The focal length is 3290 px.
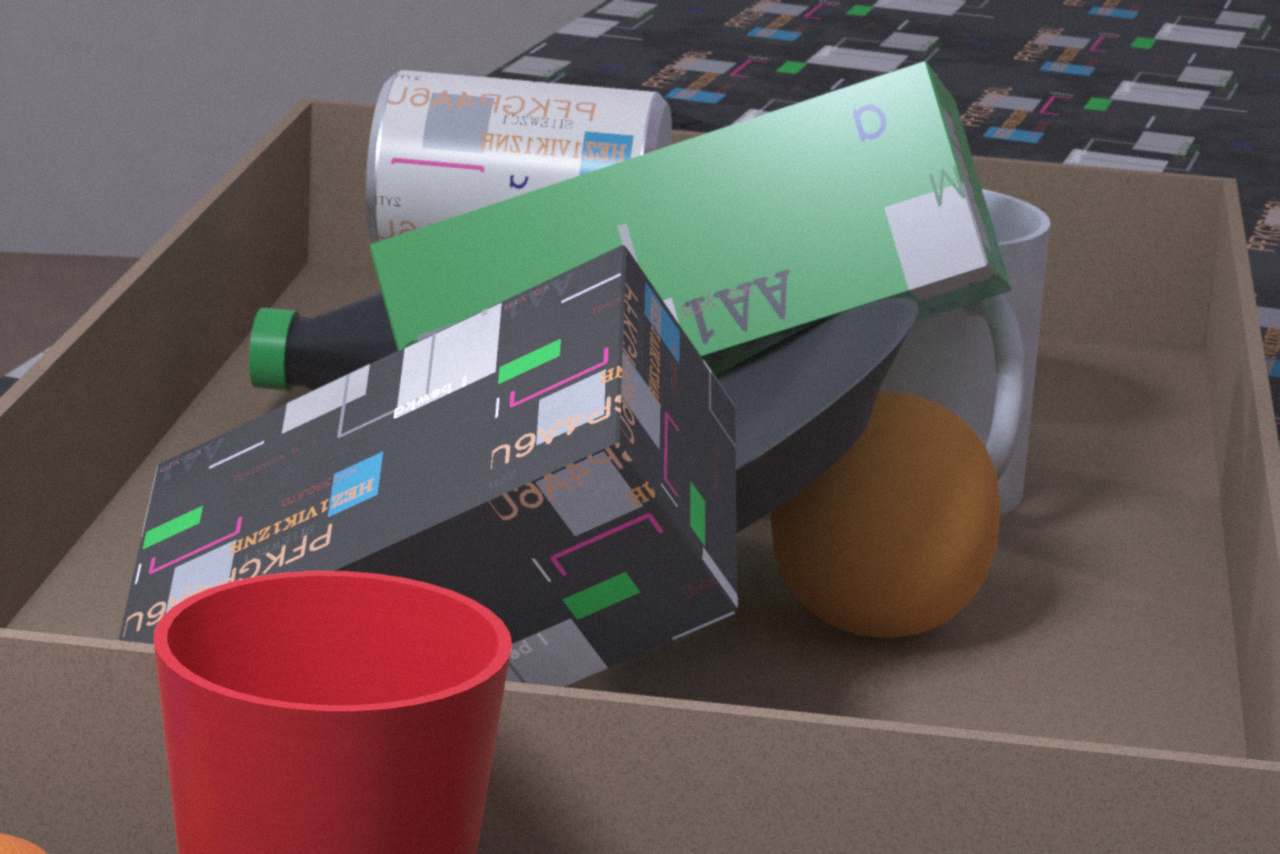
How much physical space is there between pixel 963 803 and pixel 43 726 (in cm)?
24.0

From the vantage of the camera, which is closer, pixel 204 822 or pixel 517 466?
pixel 204 822

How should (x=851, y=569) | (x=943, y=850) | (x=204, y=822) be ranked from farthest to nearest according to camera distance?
(x=851, y=569), (x=943, y=850), (x=204, y=822)

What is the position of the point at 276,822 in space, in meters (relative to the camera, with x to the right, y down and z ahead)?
(-0.082, 0.090, 0.745)

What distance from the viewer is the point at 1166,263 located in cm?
139.0

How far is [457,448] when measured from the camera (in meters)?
0.878

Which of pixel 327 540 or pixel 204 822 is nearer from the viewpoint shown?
pixel 204 822

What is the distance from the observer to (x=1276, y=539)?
0.974 m

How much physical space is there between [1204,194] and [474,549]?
23.75 inches

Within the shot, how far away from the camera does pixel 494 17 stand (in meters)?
3.485

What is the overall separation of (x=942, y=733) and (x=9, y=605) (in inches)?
13.75

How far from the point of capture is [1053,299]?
4.598 ft

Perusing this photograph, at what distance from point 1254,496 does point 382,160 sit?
0.375 m

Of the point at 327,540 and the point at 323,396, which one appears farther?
the point at 323,396

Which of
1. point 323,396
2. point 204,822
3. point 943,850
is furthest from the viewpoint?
point 323,396

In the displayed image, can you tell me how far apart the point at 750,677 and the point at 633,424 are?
0.201 meters

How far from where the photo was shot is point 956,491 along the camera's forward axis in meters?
1.034

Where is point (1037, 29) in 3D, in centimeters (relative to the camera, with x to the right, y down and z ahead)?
(24.3, -24.3, 200.8)

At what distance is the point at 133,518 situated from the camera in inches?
44.74

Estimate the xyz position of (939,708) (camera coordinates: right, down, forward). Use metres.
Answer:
(0.093, 0.087, 1.021)

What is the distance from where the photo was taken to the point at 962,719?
1015 mm

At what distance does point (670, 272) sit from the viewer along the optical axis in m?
1.082

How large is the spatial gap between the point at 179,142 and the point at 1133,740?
262.0 cm
